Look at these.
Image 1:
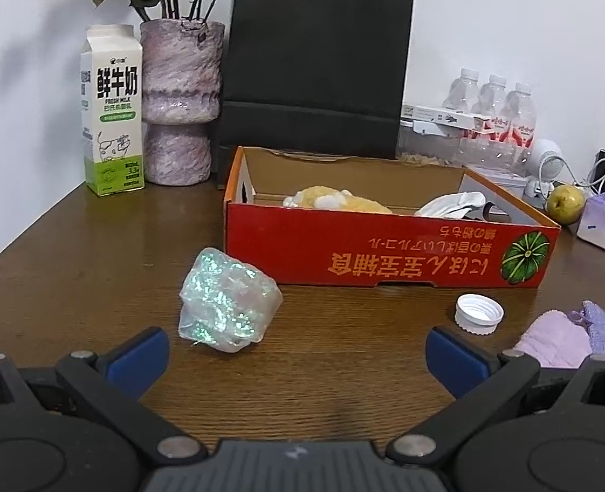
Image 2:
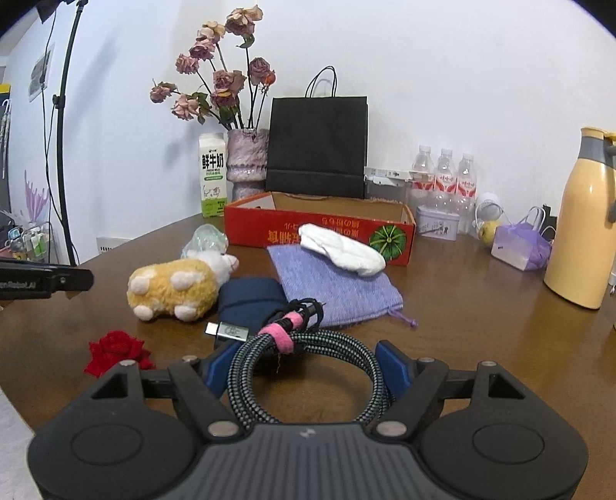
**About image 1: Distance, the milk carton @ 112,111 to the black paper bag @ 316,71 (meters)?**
0.283

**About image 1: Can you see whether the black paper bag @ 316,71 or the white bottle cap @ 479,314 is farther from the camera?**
black paper bag

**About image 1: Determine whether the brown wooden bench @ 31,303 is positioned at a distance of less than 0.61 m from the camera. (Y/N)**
Y

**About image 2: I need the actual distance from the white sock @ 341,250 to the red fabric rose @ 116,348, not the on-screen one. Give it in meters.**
0.239

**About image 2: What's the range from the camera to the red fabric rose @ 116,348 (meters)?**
0.178

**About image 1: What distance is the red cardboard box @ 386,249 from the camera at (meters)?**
0.337

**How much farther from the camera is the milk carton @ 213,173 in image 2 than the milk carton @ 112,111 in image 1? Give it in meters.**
0.237

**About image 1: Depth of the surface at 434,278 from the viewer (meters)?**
0.356

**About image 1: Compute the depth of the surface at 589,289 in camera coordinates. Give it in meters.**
0.388

